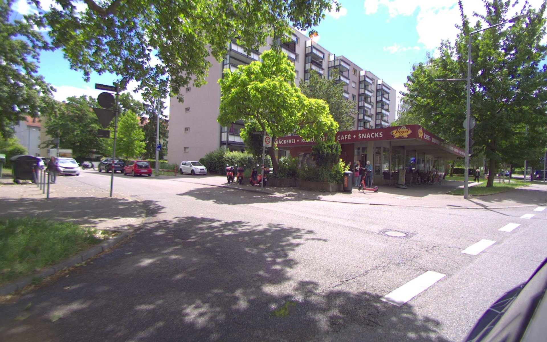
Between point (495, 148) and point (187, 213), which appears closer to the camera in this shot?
point (187, 213)

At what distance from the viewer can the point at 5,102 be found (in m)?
17.7

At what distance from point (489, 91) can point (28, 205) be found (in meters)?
23.6

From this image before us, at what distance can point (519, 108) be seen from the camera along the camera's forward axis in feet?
70.2

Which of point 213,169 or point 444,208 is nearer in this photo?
point 444,208

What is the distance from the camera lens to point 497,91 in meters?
17.6

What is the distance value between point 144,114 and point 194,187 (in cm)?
6805

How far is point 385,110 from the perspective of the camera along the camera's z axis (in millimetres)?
68837

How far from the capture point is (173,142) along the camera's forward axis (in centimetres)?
4246

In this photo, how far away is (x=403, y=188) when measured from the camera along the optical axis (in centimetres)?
1711

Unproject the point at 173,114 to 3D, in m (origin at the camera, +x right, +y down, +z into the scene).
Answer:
(-14.56, -7.73, 42.57)

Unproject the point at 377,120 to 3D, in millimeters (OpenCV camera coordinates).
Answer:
(26179, -11069, 68929)

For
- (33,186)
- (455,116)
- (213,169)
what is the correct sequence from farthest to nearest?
(213,169) > (455,116) > (33,186)

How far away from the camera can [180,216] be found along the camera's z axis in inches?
321

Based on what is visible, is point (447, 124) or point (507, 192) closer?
point (507, 192)

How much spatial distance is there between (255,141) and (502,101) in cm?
1674

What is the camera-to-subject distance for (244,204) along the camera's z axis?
10.4 metres

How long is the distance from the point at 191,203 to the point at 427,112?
19.2 metres

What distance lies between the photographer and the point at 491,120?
18.2 m

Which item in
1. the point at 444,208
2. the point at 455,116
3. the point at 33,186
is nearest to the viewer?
the point at 444,208

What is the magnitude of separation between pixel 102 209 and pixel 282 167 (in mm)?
11081

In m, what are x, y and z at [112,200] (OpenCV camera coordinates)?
(-5.71, 1.15, 10.23)

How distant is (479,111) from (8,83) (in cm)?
3259
